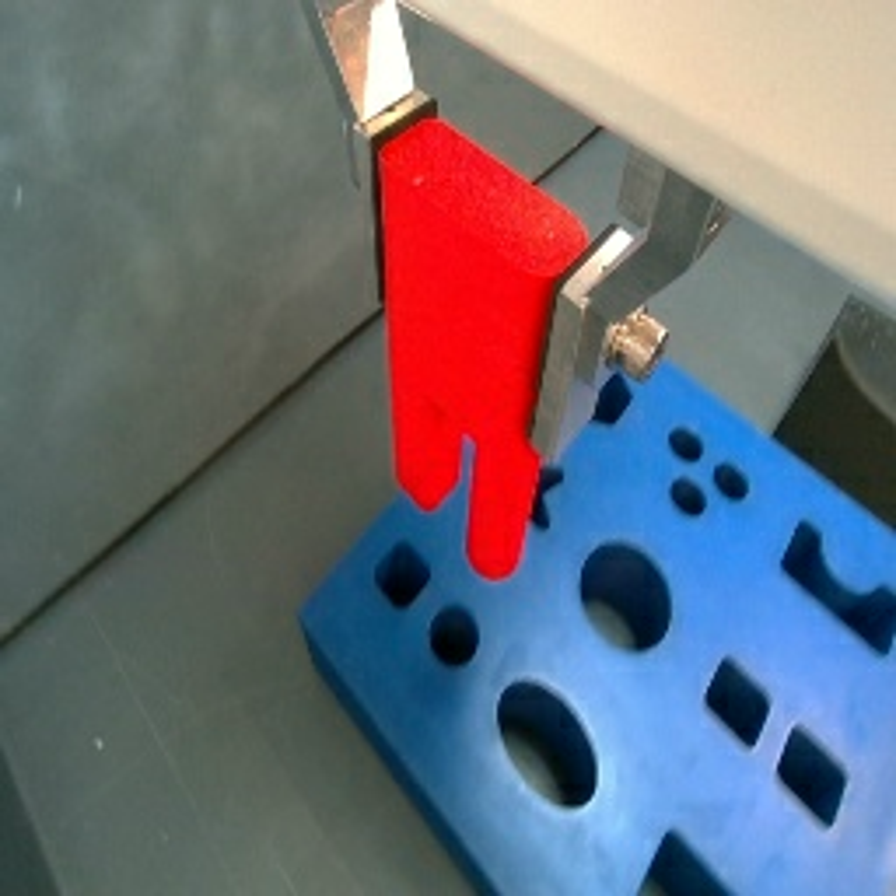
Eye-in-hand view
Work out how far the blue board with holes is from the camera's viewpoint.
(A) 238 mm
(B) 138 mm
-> (A)
